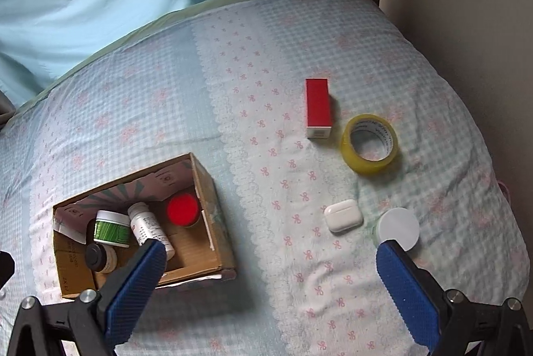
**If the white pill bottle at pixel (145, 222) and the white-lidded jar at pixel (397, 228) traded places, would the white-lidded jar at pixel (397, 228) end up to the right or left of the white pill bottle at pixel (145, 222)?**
Left.

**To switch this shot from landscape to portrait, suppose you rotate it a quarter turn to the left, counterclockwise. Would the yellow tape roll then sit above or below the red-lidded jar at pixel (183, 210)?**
Above.

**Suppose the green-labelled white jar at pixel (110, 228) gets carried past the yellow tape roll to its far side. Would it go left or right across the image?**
Right.

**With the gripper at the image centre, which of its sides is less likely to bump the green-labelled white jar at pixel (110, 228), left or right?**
Right.

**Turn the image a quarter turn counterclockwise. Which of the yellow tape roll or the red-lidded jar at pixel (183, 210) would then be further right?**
The red-lidded jar.

